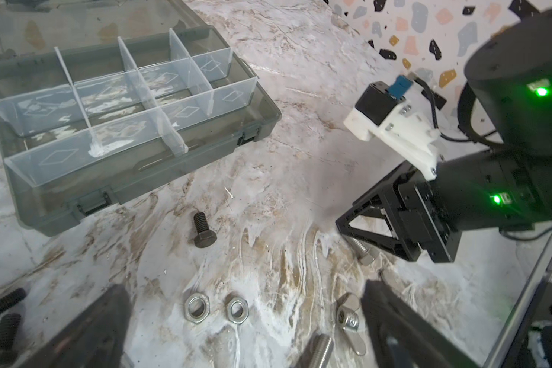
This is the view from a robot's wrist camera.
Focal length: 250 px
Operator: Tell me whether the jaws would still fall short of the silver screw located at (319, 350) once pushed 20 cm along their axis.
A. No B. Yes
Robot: A. No
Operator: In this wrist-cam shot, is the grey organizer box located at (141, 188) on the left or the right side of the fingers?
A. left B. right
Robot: A. left
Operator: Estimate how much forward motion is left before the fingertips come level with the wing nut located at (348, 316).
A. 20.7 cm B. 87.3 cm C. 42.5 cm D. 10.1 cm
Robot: D. 10.1 cm
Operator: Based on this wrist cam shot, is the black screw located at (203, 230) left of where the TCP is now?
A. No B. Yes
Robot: B. Yes
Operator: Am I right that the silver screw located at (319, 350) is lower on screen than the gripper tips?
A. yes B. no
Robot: A. yes
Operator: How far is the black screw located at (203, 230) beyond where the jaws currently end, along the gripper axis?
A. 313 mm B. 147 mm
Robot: B. 147 mm
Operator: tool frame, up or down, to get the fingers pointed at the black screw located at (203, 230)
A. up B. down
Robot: B. down
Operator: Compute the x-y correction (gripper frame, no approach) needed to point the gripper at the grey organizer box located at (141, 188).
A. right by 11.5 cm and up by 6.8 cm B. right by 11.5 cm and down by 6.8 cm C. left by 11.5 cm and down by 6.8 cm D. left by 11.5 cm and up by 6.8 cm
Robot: C. left by 11.5 cm and down by 6.8 cm
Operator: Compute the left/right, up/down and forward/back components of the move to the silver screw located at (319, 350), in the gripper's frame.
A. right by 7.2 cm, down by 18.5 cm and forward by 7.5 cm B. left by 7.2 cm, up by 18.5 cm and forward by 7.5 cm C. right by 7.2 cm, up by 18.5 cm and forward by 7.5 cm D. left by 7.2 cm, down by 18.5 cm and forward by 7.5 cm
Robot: A. right by 7.2 cm, down by 18.5 cm and forward by 7.5 cm
